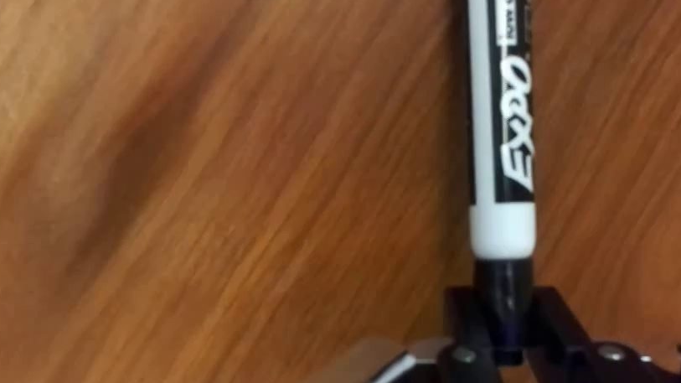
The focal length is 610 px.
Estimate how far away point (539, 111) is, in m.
0.175
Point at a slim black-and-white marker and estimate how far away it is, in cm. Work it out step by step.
Pixel: (497, 188)
Edges: (470, 150), (533, 148)
Span in the image = sqrt((533 - 470)^2 + (150 - 148)^2) = 63 px
Actual span ≈ 1.5 cm
Depth = focal length * actual span / span in the image = 610 * 1.5 / 63 = 14.5 cm
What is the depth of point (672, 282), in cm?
20.4
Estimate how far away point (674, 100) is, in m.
0.186
